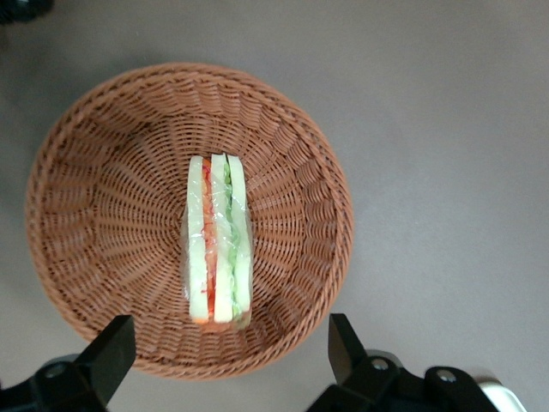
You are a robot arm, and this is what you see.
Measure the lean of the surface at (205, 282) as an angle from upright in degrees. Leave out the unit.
66
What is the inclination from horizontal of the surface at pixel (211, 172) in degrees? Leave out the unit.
40
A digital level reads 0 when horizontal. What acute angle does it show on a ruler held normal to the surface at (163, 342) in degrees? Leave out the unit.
35
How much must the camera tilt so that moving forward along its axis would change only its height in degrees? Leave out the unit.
9
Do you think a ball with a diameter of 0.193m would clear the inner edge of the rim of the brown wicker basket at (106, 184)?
yes
